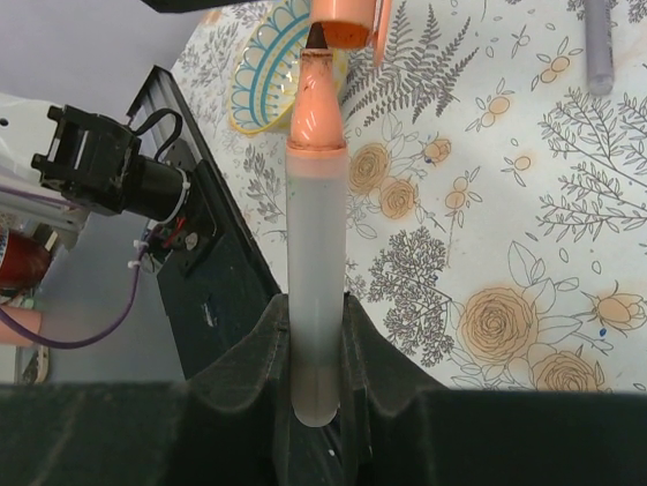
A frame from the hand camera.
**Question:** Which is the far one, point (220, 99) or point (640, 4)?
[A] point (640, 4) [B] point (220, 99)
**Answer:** B

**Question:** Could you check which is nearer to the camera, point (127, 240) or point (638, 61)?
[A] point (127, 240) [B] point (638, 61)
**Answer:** B

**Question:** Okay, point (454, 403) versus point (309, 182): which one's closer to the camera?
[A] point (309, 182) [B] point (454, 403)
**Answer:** B

